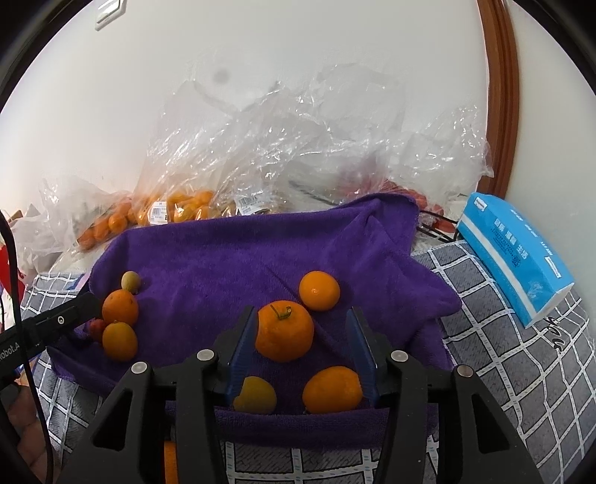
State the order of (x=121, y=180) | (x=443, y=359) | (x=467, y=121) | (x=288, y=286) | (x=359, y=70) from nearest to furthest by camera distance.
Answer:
(x=443, y=359)
(x=359, y=70)
(x=288, y=286)
(x=467, y=121)
(x=121, y=180)

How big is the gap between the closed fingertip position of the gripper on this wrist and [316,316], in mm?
51

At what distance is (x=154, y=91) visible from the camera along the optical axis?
0.873 ft

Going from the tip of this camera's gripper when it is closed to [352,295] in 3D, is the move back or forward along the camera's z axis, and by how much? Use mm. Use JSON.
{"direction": "forward", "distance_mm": 61}

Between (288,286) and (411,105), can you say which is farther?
(411,105)

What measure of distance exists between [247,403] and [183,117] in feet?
1.12

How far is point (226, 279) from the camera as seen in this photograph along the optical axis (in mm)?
218

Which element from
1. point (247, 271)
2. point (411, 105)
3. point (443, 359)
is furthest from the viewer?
point (411, 105)

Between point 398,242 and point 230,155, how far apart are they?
252 millimetres

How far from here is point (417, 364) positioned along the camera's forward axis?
6.6 cm

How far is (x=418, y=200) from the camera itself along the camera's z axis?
10.86 inches

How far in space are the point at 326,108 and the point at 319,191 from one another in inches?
4.66

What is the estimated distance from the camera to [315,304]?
0.561 ft

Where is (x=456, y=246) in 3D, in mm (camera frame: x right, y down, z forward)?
(176, -8, 219)

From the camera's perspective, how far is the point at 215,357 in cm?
7.3

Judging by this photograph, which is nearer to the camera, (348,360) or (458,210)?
(348,360)

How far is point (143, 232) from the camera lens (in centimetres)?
24.8

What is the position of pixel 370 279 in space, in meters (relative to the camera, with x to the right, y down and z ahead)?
(0.058, 0.022, 0.189)

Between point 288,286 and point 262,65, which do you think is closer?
point 288,286

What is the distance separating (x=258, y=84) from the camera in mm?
290

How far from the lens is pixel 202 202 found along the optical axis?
12.15 inches

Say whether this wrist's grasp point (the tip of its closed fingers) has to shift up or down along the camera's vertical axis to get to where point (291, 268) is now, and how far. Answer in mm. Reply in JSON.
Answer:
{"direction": "up", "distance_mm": 22}

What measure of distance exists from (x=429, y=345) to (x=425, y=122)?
388mm

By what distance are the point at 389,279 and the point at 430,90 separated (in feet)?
1.22

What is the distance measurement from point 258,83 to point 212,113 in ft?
0.31

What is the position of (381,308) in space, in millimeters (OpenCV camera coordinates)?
(61, 42, 165)

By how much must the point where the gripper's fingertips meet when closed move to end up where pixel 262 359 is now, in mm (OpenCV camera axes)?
(-30, 39, 21)
